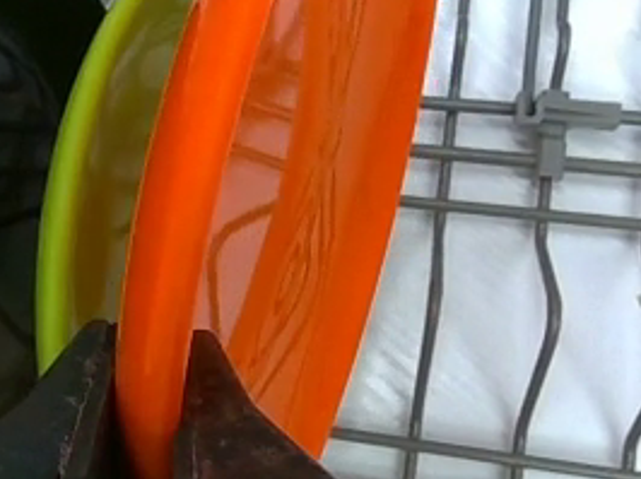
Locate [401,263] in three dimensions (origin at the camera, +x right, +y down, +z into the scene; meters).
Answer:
(0.023, 0.007, 0.285)

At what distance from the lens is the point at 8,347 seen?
0.747 feet

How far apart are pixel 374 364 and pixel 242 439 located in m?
0.185

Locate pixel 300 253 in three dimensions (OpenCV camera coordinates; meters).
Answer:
(-0.005, 0.003, 0.206)

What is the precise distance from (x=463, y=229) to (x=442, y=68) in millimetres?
51

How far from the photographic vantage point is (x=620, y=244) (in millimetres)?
283

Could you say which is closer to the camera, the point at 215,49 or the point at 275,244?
the point at 215,49

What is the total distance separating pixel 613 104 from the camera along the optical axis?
28.3 cm

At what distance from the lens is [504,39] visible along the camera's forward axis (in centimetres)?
29.8

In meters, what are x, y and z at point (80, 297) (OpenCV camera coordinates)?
(-0.038, 0.009, 0.145)

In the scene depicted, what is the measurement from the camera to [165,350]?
0.106 m

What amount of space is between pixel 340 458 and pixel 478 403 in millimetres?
42

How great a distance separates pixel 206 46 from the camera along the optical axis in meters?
0.107

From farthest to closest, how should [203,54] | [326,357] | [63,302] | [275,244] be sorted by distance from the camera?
1. [326,357]
2. [275,244]
3. [63,302]
4. [203,54]

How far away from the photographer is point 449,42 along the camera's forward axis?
29.8 cm

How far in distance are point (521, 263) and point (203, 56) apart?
192 millimetres

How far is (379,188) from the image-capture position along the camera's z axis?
22.9 centimetres

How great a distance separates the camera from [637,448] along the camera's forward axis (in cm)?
26.9

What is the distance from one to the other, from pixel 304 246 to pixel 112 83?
0.068m

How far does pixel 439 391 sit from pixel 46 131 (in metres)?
0.132

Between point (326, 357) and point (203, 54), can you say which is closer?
point (203, 54)

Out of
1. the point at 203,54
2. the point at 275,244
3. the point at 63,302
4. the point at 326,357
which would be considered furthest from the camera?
the point at 326,357
